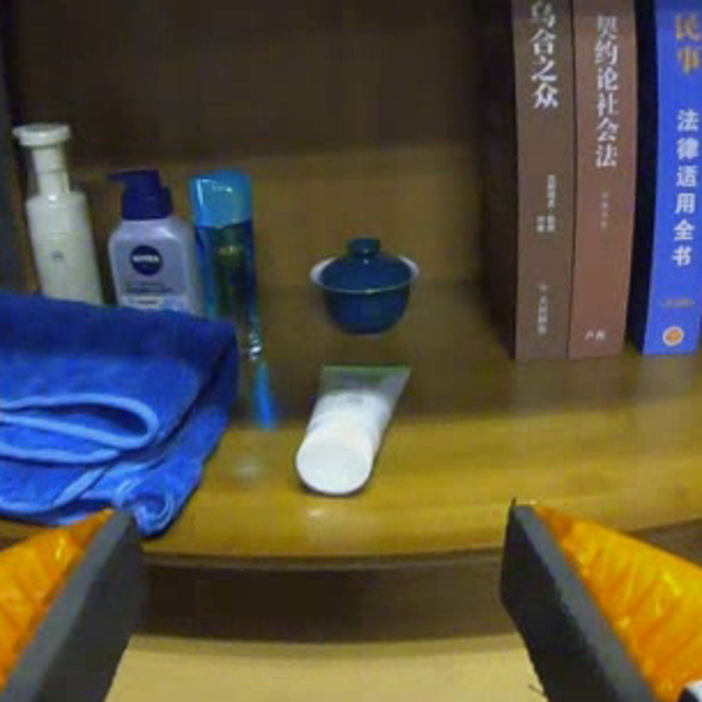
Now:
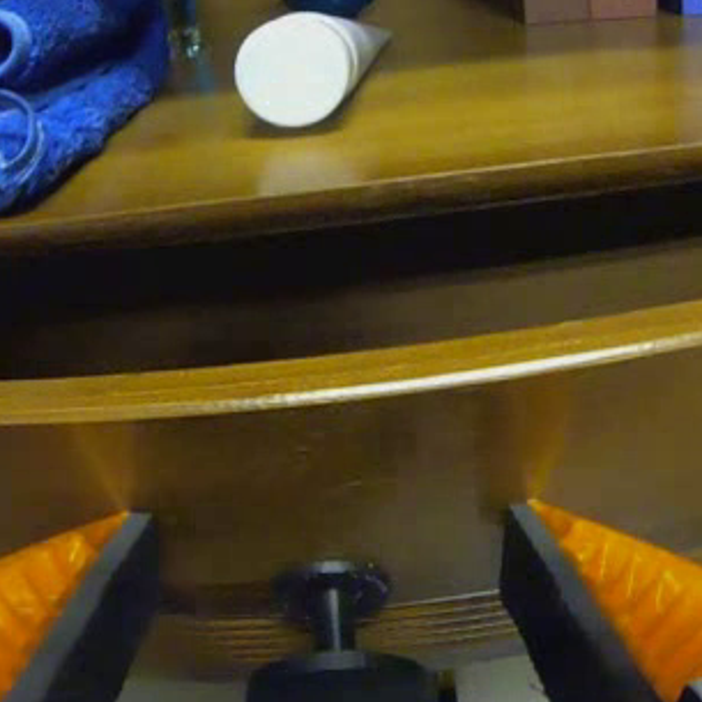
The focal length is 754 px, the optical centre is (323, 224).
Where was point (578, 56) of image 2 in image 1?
[550, 416]
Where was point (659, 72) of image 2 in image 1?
[608, 441]
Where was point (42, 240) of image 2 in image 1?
[169, 562]
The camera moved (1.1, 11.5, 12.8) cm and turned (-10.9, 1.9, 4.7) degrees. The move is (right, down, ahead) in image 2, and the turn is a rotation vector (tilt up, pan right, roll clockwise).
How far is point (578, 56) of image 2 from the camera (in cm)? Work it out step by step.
Same point in image 1: (550, 416)
Lens distortion: too large to triangulate
Estimated depth ≈ 29.5 cm
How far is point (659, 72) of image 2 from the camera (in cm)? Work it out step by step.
Same point in image 1: (608, 441)
Lens distortion: too large to triangulate
Estimated depth ≈ 26.0 cm
